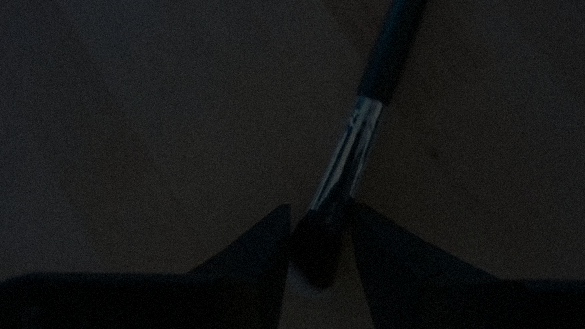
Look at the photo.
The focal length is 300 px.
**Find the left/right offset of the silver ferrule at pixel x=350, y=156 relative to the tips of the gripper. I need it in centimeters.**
Right: 0.9 cm

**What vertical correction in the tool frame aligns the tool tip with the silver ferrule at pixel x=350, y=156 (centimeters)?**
Up: 2.4 cm

